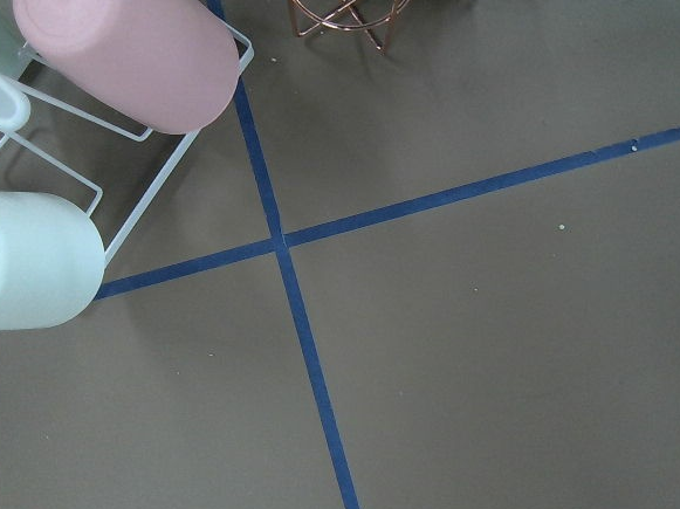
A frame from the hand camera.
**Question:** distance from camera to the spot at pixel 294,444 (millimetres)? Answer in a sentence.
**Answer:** In camera coordinates, the spot at pixel 294,444 has a depth of 382 millimetres.

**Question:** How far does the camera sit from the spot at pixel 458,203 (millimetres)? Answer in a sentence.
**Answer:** The spot at pixel 458,203 appears at a camera distance of 387 millimetres.

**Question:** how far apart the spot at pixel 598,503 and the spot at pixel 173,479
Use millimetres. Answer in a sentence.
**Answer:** The estimated distance from the spot at pixel 173,479 to the spot at pixel 598,503 is 301 millimetres.

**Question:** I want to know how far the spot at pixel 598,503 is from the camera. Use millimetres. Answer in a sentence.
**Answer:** The spot at pixel 598,503 is at a depth of 386 millimetres.

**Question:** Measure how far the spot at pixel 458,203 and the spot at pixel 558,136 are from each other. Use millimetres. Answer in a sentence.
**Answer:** The actual distance between the spot at pixel 458,203 and the spot at pixel 558,136 is close to 87 millimetres.

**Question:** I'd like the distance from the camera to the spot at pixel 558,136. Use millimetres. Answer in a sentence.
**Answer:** The camera is separated from the spot at pixel 558,136 by 389 millimetres.

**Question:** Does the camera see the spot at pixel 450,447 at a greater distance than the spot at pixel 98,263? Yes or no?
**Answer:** yes

